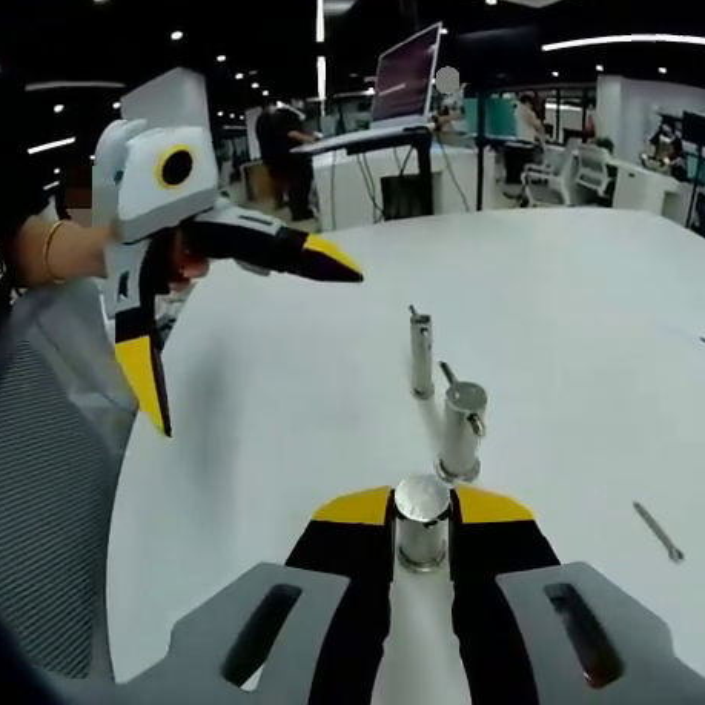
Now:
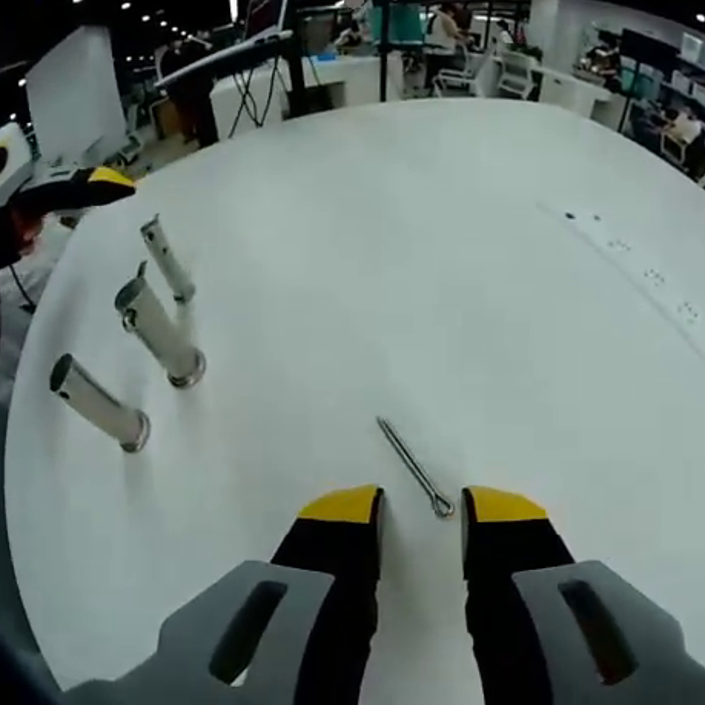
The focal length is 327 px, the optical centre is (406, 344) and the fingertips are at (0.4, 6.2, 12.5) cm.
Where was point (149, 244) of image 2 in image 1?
[417, 338]
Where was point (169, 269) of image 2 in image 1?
[424, 364]
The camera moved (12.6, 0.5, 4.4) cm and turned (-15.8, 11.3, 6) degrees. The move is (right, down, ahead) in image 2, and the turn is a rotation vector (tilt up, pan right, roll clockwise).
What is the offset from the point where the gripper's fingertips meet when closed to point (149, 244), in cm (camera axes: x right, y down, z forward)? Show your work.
Same point in image 1: (417, 338)
Lens distortion: too large to triangulate
Estimated depth ≈ 14.7 cm
Right of the camera ≈ -15.8 cm
Down from the camera ≈ -6.1 cm
Offset = (right, down, depth) - fingertips = (-15.8, -6.1, 14.7) - (0.4, 6.2, 12.5) = (-16.2, -12.3, 2.2) cm
Between the fingers? no
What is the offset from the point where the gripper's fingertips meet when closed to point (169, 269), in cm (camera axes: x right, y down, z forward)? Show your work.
Same point in image 1: (424, 364)
Lens distortion: too large to triangulate
Estimated depth ≈ 16.8 cm
Right of the camera ≈ -15.5 cm
Down from the camera ≈ -4.9 cm
Offset = (right, down, depth) - fingertips = (-15.5, -4.9, 16.8) - (0.4, 6.2, 12.5) = (-15.9, -11.1, 4.3) cm
Between the fingers? no
